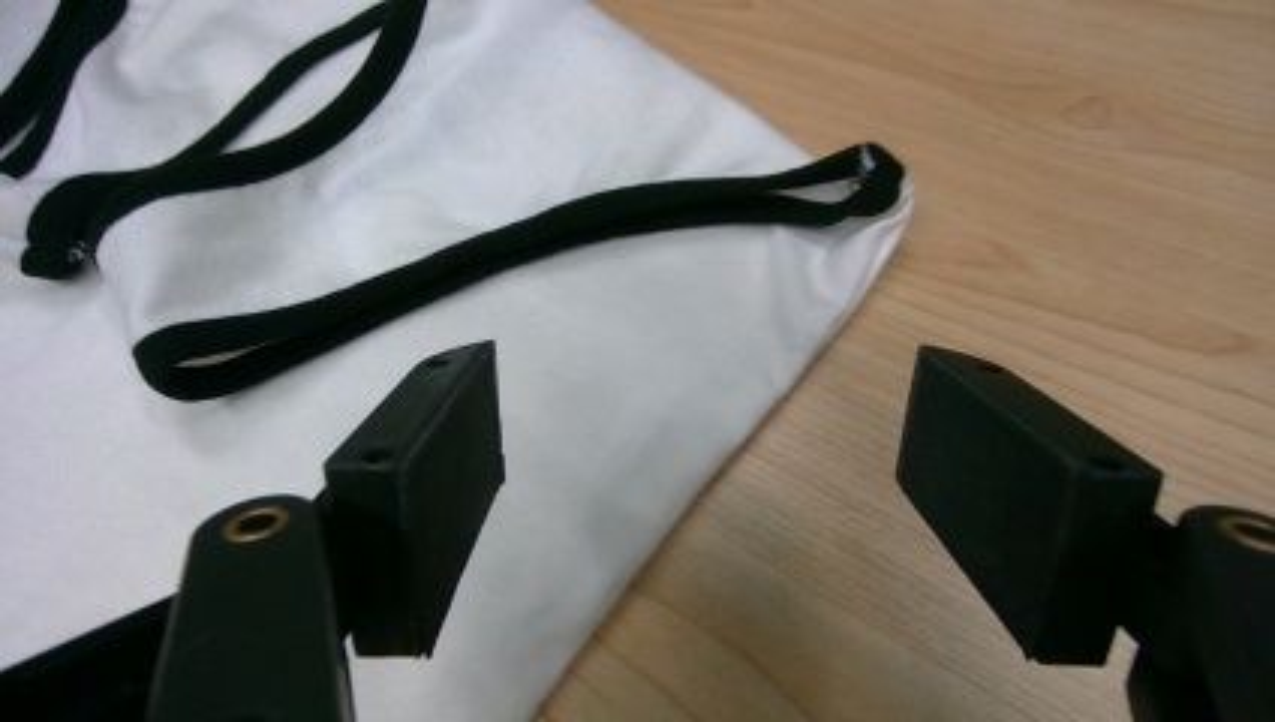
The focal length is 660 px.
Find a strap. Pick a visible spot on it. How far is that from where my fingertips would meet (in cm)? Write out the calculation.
Where the fingertips would meet: pixel (688, 398), depth ≈ 11.2 cm
Strap: pixel (208, 356), depth ≈ 15.5 cm
Ahead = object depth − fingertip depth = 15.5 − 11.2 = 4.3 cm
Right of the fingertips ≈ -11.1 cm
Down from the fingertips ≈ -0.7 cm
Total distance = √(ahead² + right² + down²) = √(4.3² + (-11.1)² + (-0.7)²) = 11.9 cm
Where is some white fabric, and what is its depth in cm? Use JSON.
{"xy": [663, 329], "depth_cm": 15.2}
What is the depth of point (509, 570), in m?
0.127
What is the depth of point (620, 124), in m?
0.188
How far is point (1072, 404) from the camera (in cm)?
13.6
